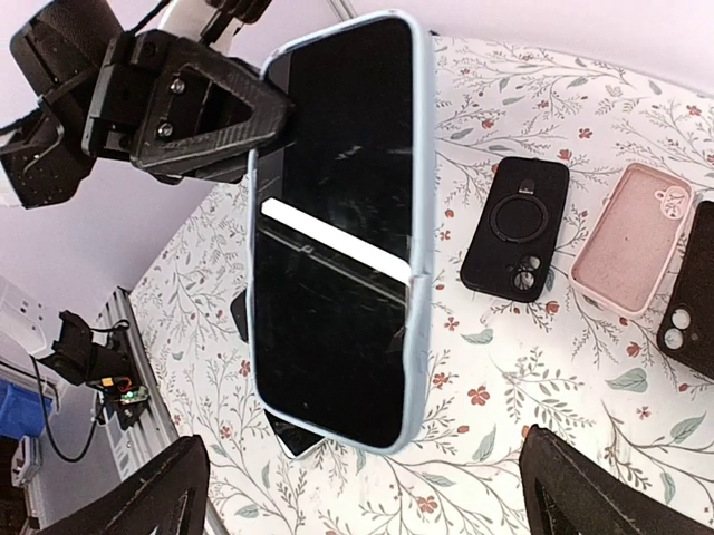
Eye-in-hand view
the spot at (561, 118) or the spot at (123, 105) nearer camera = spot at (123, 105)
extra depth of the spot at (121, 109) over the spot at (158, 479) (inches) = 3.0
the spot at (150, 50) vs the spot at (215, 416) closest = spot at (150, 50)
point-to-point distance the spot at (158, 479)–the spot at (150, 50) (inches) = 6.8
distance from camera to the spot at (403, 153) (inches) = 4.2
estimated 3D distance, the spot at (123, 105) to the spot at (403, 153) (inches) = 5.4
